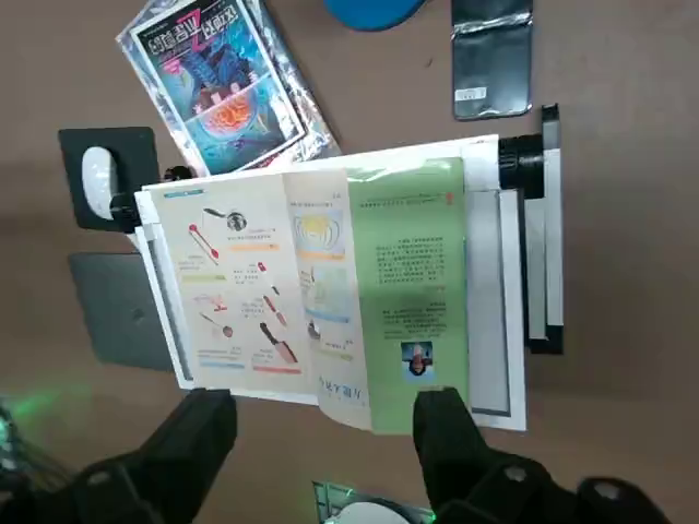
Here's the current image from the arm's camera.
Say how far the spot at pixel (643, 154) is from the spot at pixel (292, 498). (Unit: mm)
Answer: 701 millimeters
Say how far the spot at pixel (383, 235) is from the spot at pixel (321, 126). (Unit: mm)
Answer: 221 millimeters
Say how far the spot at pixel (98, 131) is from the spot at pixel (465, 120). (Unit: mm)
Answer: 554 millimeters
